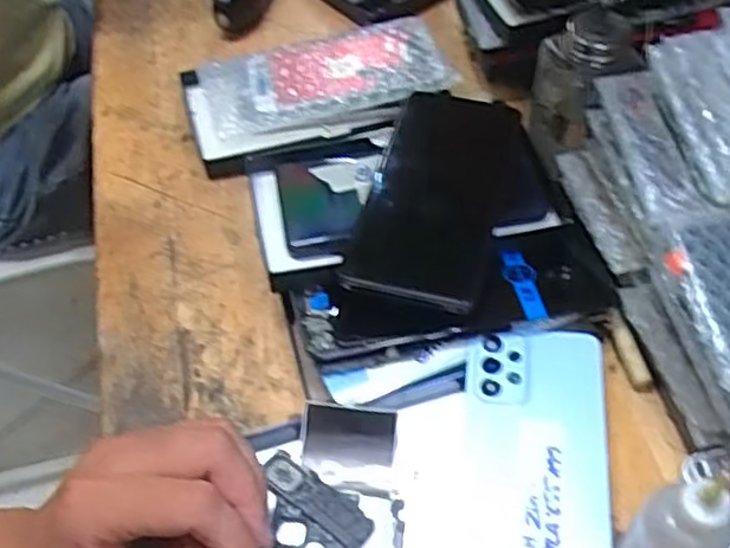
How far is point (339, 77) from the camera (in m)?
0.546
